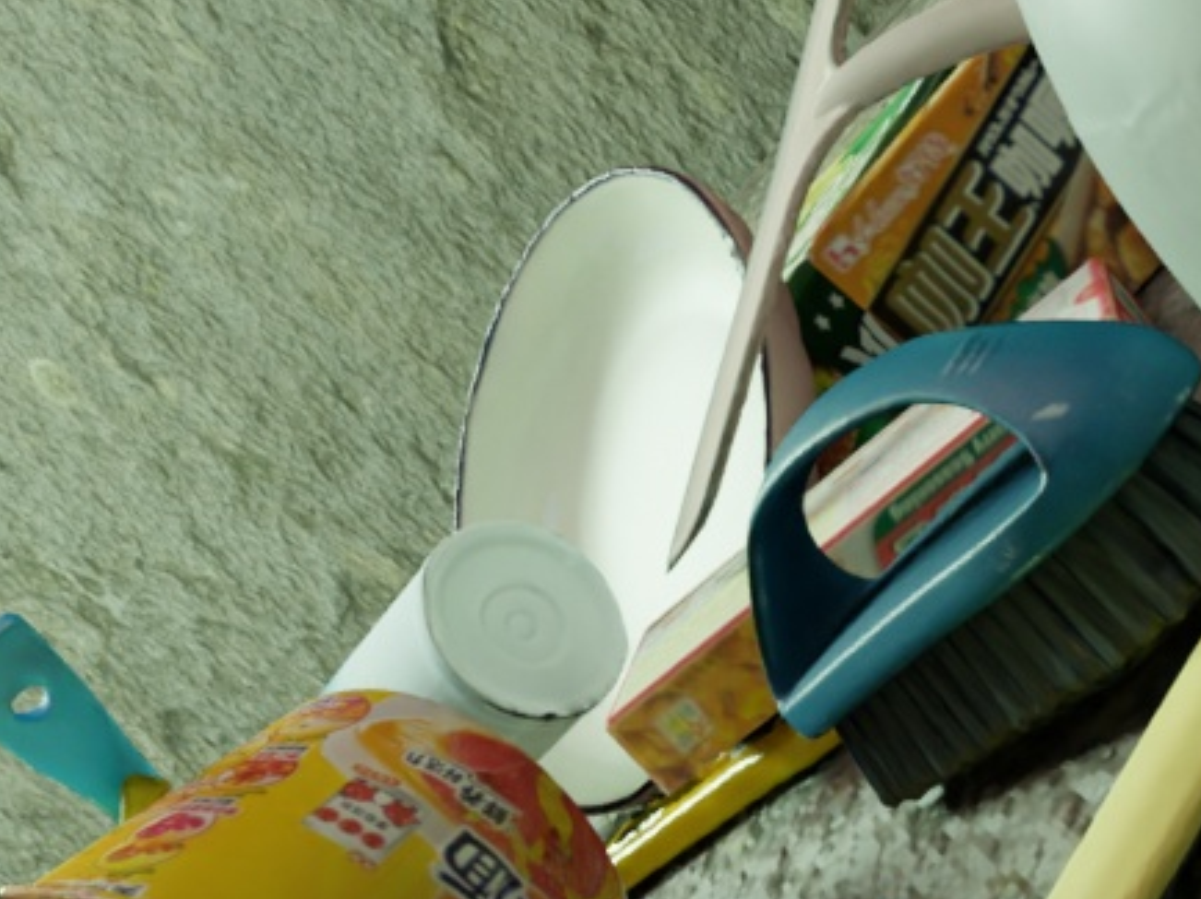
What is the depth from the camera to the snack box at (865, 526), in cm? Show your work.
Edge pixels: (1101, 260), (637, 772)
True size across the view ≈ 16.9 cm
Size in the image = √((1101 − 637)² + (772 − 260)²) = 691 px
Focal length ≈ 2540 px
Depth = focal length × true size / size in the image = 2540 × 16.9 / 691 = 62.1 cm
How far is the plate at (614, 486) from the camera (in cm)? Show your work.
Edge pixels: (749, 231), (548, 762)
True size across the view ≈ 17.0 cm
Size in the image = √((749 − 548)² + (762 − 231)²) = 568 px
Depth = focal length × true size / size in the image = 2540 × 17.0 / 568 = 76.0 cm
